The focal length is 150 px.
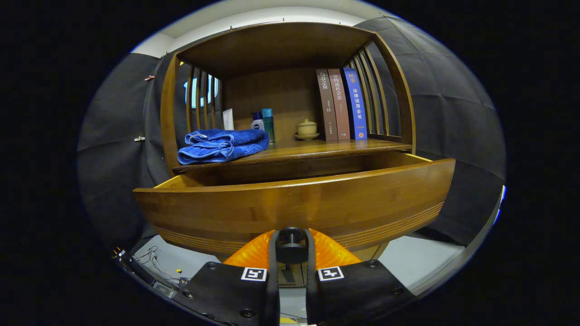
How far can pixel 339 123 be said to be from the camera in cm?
41.0

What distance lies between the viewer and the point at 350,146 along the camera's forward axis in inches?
11.07

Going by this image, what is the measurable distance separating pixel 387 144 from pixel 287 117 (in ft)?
1.332

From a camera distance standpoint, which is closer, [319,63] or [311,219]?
[311,219]

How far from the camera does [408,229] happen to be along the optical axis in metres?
0.157

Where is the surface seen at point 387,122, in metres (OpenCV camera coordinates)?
(0.252, -0.143, 0.320)

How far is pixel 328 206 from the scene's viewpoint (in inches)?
5.72

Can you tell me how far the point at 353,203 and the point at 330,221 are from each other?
0.033m

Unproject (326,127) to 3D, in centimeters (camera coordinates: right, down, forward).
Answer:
(9.7, -14.0, 41.8)

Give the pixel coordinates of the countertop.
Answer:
(317,148)

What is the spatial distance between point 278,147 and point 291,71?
1.381 ft

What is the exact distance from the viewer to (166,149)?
242mm

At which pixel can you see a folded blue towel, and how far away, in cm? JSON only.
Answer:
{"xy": [221, 145], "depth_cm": 27.1}

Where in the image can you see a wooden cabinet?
[290,49]

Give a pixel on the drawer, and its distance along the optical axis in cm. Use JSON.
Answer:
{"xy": [294, 203], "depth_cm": 14.4}

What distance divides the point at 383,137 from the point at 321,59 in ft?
1.376

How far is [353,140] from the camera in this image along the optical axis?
396mm

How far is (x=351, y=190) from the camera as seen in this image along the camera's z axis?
0.142m

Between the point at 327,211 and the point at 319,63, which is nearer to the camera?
the point at 327,211

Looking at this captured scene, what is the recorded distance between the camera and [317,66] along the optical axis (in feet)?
1.582

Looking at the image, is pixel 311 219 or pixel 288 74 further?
pixel 288 74
